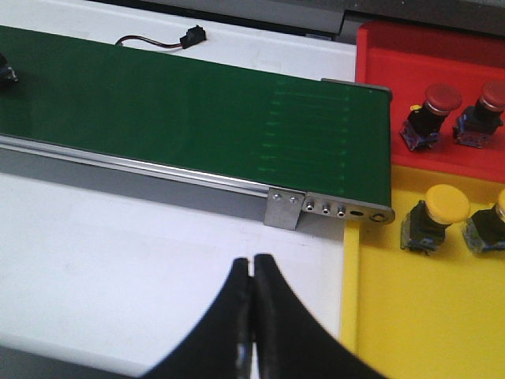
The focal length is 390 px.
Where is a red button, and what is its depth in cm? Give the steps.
Position in the image: (443, 96)
Endpoints: (426, 97), (461, 97)
Size in the image = 461 - 426 = 35 px
Physical size ≈ 3.5 cm
Depth = focal length · physical size / size in the image = 390 · 3.5 / 35 = 39.0 cm
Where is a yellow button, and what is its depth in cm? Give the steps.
Position in the image: (447, 204)
Endpoints: (426, 204), (469, 204)
Size in the image = 469 - 426 = 43 px
Physical size ≈ 3.5 cm
Depth = focal length · physical size / size in the image = 390 · 3.5 / 43 = 31.7 cm
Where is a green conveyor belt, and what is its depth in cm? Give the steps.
Position in the image: (272, 129)
Endpoints: (17, 83), (389, 148)
Size in the image = √((389 - 17)² + (148 - 83)²) = 378 px
Physical size ≈ 38.2 cm
Depth = focal length · physical size / size in the image = 390 · 38.2 / 378 = 39.4 cm
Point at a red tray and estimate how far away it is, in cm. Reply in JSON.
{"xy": [405, 58], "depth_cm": 56.3}
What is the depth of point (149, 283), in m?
0.366
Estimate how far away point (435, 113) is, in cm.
41.5
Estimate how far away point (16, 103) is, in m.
0.389
